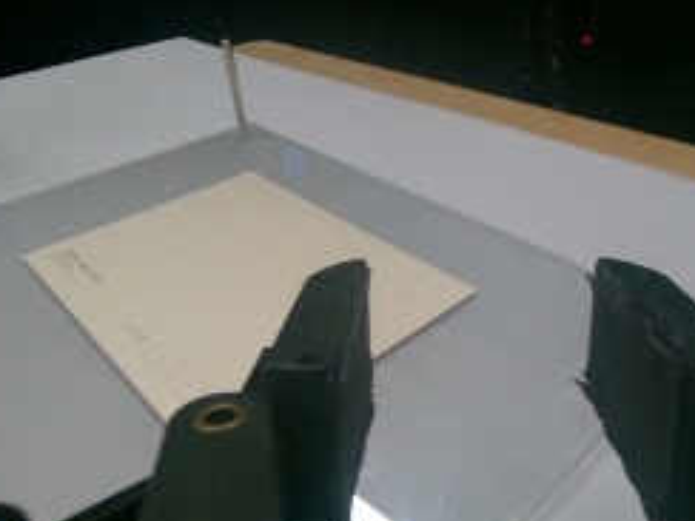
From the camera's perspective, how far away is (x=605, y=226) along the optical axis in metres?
0.313

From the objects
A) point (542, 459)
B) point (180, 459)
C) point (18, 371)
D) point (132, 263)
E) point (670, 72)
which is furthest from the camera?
point (670, 72)

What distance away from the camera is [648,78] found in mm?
1672

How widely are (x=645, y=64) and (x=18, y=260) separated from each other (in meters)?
1.764

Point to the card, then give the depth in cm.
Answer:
(237, 280), 29.8 cm

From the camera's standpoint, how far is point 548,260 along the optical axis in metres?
0.293

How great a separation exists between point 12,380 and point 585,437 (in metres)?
0.215

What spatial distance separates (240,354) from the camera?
0.254m

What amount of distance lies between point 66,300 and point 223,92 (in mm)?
288

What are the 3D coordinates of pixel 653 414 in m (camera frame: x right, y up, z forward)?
(0.038, -0.019, 0.073)

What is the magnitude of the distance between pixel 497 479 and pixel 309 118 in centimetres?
33.8

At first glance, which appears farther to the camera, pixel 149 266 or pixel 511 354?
pixel 149 266

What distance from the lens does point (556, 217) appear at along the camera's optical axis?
32.4cm

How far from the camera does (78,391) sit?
246 millimetres

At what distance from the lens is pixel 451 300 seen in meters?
0.272

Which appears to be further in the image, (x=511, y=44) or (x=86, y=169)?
(x=511, y=44)

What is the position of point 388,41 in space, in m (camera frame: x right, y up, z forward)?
(0.109, 0.559, 1.583)

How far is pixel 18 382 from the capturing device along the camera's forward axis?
0.253 metres
